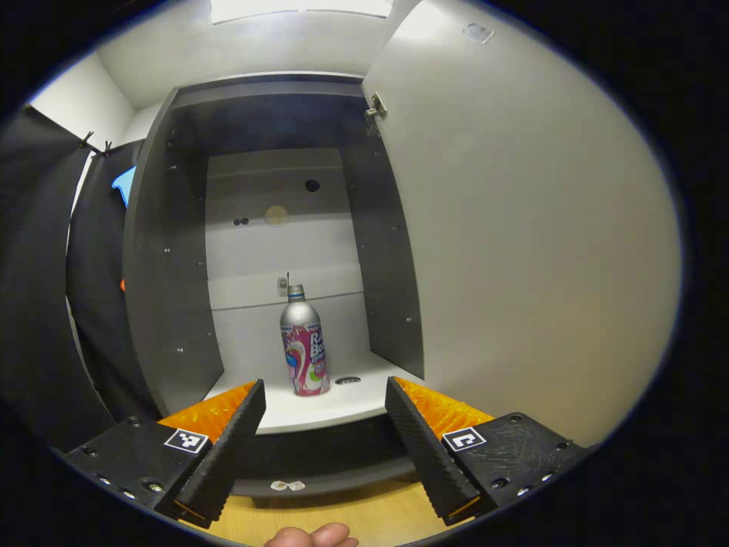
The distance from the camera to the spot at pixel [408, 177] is 31.5cm.
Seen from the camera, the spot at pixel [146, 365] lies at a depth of 16.6cm.
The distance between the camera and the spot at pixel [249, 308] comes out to 49.3cm.
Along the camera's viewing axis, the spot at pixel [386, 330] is 46.0cm out.
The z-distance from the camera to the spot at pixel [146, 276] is 20.8cm.
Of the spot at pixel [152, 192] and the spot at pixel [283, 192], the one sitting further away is the spot at pixel [283, 192].
